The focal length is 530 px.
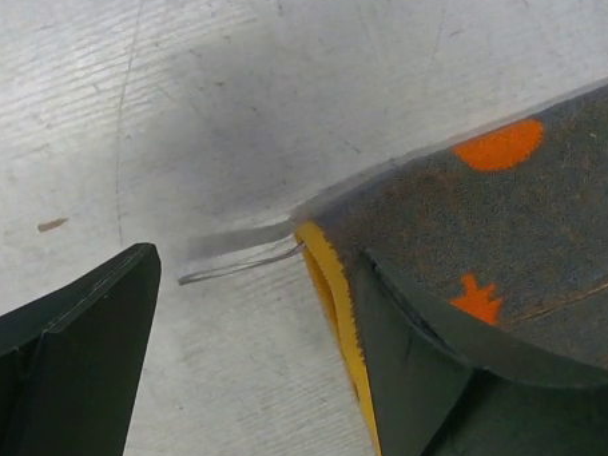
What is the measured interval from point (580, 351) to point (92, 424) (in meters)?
0.254

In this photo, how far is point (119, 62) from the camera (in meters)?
0.199

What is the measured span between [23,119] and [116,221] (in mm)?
54

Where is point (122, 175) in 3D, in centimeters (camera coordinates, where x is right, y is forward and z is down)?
(-7.5, 21.2, -2.1)

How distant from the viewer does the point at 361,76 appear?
21.8 cm

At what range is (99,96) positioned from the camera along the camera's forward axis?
0.201 metres

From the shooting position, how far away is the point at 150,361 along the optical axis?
238 millimetres

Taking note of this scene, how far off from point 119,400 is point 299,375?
0.145 metres

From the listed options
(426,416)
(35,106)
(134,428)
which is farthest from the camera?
(134,428)

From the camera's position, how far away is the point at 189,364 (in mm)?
242

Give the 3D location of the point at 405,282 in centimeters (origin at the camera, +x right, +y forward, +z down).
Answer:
(2.1, 11.4, 1.2)

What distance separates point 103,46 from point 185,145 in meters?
0.049

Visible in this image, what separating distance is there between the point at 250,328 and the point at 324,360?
40mm

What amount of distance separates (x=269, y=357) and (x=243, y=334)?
1.7cm

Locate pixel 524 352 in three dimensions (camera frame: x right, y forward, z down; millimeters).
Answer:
(33, 81, 18)

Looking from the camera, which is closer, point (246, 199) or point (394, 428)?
point (394, 428)

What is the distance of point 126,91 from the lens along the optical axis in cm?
20.2

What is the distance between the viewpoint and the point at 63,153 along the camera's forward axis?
0.671 feet

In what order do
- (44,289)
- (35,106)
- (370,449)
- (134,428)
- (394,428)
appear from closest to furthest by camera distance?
(394,428) → (35,106) → (44,289) → (134,428) → (370,449)

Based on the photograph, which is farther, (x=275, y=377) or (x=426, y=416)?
(x=275, y=377)

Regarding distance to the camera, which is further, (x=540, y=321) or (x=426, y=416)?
(x=540, y=321)

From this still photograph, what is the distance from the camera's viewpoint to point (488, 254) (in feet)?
0.814

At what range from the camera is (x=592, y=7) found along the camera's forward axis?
0.749 feet
